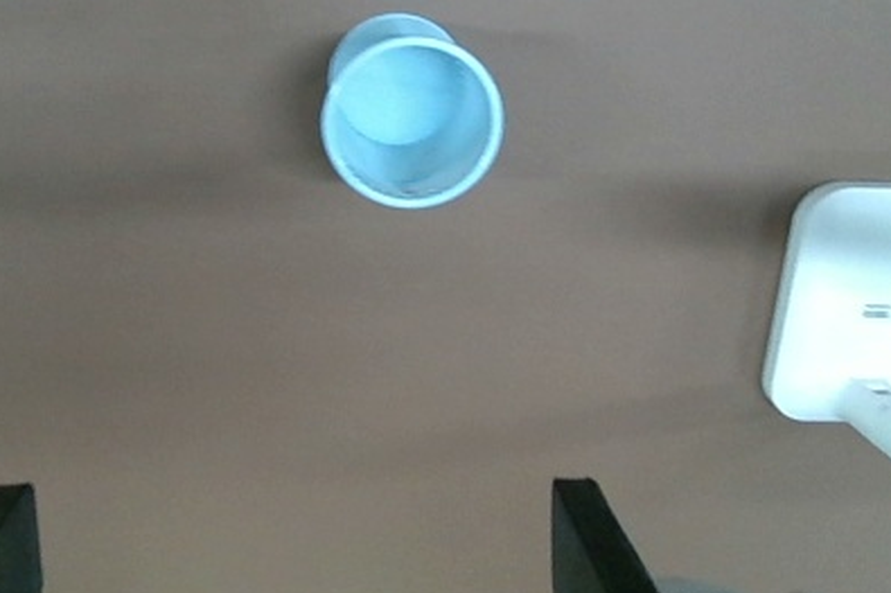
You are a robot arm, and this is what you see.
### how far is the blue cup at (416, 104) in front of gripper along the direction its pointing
37.4 centimeters

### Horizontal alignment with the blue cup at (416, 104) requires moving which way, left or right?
right

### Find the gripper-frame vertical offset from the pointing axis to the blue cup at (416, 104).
6.1 centimeters up

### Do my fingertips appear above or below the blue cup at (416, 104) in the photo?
below

